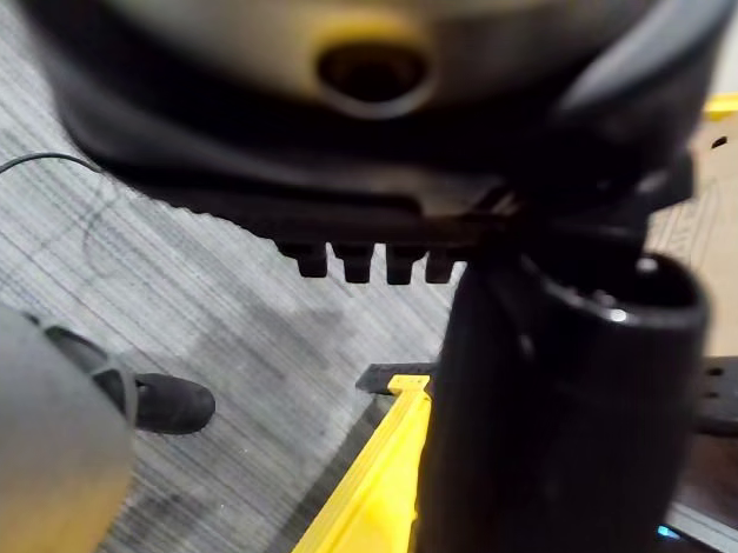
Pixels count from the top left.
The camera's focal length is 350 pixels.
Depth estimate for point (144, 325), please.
551 millimetres.
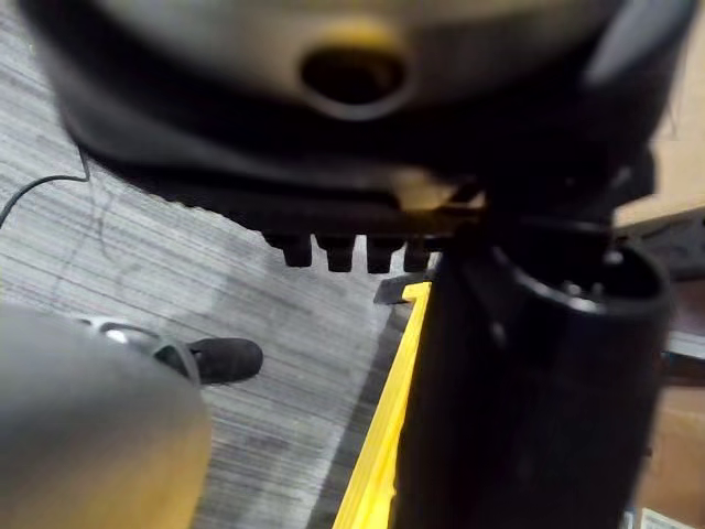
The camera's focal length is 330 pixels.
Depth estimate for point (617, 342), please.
46 millimetres.
